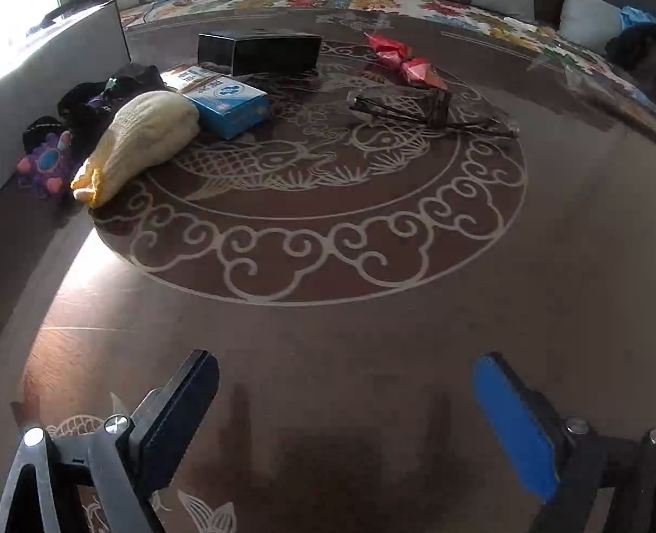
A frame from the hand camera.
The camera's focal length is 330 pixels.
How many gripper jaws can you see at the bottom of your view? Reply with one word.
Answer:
Two
How far away from the viewer does the blue box @ (230, 101) sit, in centimetres? Round it. Leave out the unit.
Answer:
20
Who is nearer to the camera, the spot at (233, 332) or the spot at (364, 119)?
Answer:
spot at (233, 332)
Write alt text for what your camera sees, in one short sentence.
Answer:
A robot gripper faces a shiny, ornately patterned brown table with assorted small items near its far side.
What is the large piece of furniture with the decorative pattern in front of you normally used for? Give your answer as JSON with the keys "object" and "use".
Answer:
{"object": "table", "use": "holding items or serving food and drinks"}
